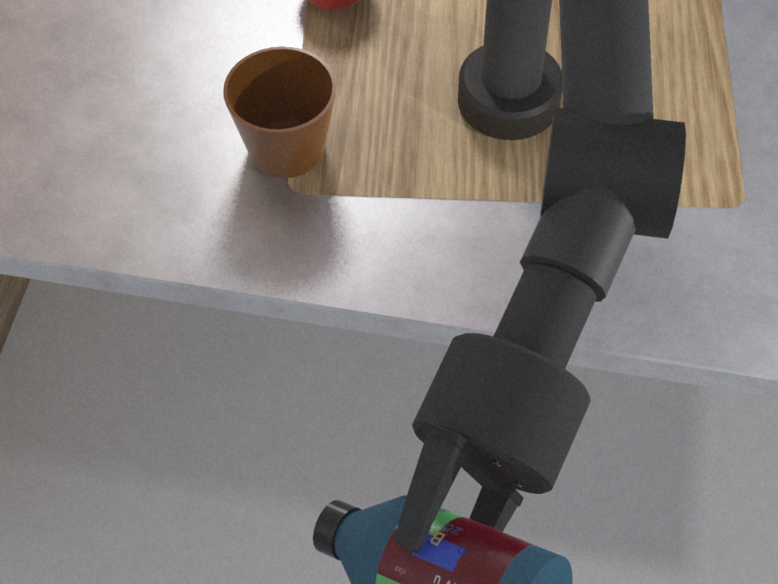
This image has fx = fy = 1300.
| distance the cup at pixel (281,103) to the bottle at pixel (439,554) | 21.4 in |
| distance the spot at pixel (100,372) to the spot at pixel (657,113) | 39.0 in |
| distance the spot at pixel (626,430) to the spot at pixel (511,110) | 31.8 in |
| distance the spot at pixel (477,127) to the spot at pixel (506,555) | 20.8 in |
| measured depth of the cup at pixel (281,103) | 43.0 in |
